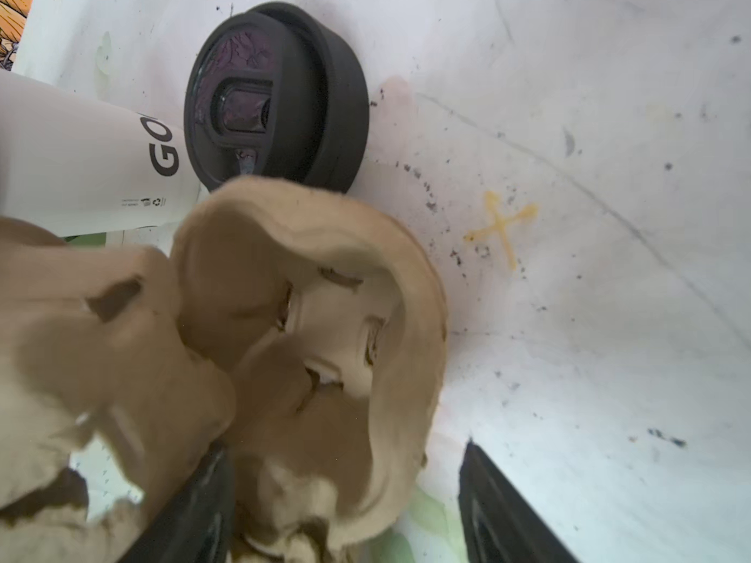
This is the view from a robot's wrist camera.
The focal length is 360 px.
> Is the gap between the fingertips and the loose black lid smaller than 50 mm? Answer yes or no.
No
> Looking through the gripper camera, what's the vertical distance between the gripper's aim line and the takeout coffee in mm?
up 50
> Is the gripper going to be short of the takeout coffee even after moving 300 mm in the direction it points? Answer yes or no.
No
